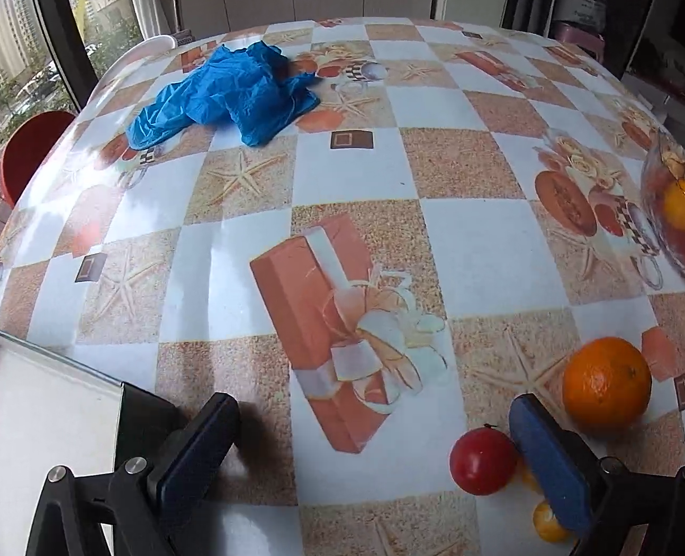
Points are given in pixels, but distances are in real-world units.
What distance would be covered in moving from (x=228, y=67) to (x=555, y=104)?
0.908ft

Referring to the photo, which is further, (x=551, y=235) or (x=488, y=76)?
(x=488, y=76)

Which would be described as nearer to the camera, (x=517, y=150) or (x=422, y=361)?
(x=422, y=361)

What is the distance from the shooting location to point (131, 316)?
5.34 inches

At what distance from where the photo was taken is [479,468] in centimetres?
8.2

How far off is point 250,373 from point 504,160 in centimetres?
18.2

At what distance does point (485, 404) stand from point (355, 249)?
85 mm

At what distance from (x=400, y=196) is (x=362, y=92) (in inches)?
4.64

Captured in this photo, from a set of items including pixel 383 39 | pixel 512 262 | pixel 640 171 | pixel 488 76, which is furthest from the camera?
pixel 383 39

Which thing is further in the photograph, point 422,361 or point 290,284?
point 290,284

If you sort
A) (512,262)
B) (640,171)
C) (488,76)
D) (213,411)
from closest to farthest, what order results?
(213,411) < (512,262) < (640,171) < (488,76)

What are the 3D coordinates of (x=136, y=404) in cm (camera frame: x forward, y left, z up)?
(8.7, 7.0, -4.0)

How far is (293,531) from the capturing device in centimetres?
8.8

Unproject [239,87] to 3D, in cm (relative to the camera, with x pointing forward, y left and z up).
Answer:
(18.9, 7.3, 13.1)

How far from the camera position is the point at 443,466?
3.80 inches

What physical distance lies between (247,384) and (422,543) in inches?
3.45

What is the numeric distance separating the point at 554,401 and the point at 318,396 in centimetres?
9.4

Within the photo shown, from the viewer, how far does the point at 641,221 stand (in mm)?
150

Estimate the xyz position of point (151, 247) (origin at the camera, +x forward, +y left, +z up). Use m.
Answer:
(0.156, 0.105, 0.018)

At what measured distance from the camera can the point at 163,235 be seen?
6.27 inches

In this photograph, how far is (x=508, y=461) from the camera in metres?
0.083

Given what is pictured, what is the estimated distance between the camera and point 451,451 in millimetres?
99

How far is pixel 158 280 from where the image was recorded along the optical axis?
0.144 metres
